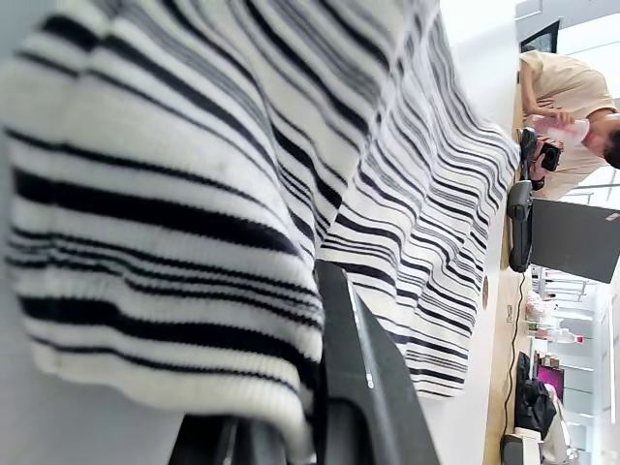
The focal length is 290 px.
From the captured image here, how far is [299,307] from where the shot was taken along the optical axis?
5.7 centimetres

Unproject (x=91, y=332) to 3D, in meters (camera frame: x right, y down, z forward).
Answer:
(-0.048, 0.018, 0.065)

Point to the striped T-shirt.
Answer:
(243,145)

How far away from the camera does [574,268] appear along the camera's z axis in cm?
92.2

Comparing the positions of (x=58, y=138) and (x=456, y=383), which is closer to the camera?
(x=58, y=138)

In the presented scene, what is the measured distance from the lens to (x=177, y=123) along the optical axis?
2.52 inches

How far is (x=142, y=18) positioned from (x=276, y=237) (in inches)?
2.35

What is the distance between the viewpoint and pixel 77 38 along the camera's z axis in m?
0.061

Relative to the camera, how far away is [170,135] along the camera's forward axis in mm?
63

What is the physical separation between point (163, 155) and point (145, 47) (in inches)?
1.04

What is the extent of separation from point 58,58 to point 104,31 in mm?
11

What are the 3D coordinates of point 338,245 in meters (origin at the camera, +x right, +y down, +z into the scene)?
(0.010, -0.002, 0.101)

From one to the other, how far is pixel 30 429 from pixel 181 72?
8.4cm

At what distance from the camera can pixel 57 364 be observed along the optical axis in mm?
63

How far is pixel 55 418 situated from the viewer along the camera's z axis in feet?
0.206

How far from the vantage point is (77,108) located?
6.1 centimetres

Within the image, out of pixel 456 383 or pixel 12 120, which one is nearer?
pixel 12 120

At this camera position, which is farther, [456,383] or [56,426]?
[456,383]
